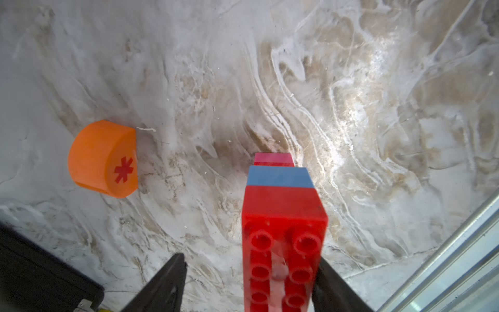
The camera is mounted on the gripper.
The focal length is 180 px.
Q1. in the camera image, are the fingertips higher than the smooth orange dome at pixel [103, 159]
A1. No.

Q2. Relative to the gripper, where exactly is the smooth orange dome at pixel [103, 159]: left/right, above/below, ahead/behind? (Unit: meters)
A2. 0.113m left, 0.027m up, 0.062m forward.

